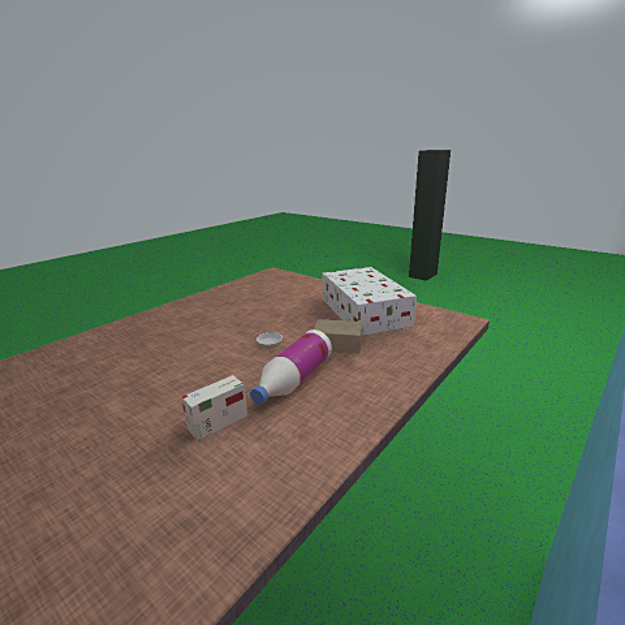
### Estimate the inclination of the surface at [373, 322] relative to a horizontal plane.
about 90°

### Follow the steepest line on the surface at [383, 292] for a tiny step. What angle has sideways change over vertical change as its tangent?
about 90°

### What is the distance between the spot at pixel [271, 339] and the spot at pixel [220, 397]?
about 31.2 cm

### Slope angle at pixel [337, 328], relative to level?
about 2°

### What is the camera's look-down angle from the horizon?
about 24°

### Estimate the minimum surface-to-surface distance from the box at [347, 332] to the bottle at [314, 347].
about 2.4 cm

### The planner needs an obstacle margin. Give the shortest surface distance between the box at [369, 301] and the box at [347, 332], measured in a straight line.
about 1.2 cm

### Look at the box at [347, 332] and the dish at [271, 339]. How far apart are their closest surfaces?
about 7.5 cm

